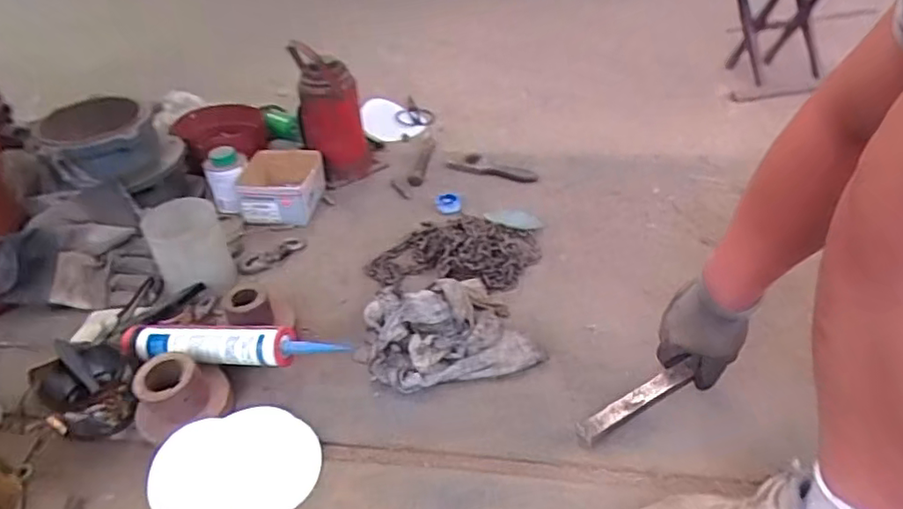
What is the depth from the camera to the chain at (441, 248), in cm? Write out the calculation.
Edges: (378, 254), (538, 261)
True size across the view ≈ 28.2 cm
Size in the image = sqrt((538 - 378)^2 + (261 - 254)^2) = 160 px
Focal length ≈ 590 px
Depth = focal length * true size / size in the image = 590 * 28.2 / 160 = 104.0 cm
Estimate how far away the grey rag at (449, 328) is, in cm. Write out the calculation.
Edges: (358, 359), (518, 331)
True size across the view ≈ 23.5 cm
Size in the image = sqrt((518 - 358)^2 + (359 - 331)^2) = 162 px
Depth = focal length * true size / size in the image = 590 * 23.5 / 162 = 85.6 cm
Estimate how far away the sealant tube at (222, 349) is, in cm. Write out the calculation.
Edges: (120, 344), (351, 347)
True size across the view ≈ 31.7 cm
Size in the image = sqrt((351 - 120)^2 + (347 - 344)^2) = 231 px
Depth = focal length * true size / size in the image = 590 * 31.7 / 231 = 81.0 cm
